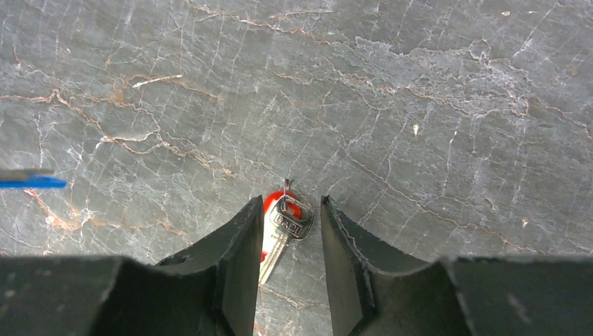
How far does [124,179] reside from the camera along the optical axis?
18.8 cm

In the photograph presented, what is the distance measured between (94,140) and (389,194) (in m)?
0.18

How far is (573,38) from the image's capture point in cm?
15.1

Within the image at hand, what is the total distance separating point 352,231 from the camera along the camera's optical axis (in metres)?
0.10

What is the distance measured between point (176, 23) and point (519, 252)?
232 millimetres

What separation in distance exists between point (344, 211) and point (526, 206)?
0.304 feet

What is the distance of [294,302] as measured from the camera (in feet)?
0.56

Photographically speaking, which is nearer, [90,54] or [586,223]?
[586,223]

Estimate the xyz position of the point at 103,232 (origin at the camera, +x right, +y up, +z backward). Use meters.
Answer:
(-0.122, -0.040, -0.190)

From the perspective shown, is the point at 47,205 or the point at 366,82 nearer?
the point at 366,82

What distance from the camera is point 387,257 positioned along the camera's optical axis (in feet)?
0.25

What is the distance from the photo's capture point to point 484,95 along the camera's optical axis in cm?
15.7

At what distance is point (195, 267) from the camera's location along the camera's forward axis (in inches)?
2.54

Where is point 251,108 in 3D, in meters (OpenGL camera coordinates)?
(-0.025, 0.035, -0.176)

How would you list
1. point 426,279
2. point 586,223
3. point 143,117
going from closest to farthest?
point 426,279
point 586,223
point 143,117

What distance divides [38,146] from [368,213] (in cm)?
21.6

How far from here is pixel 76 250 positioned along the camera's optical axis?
19.3 cm
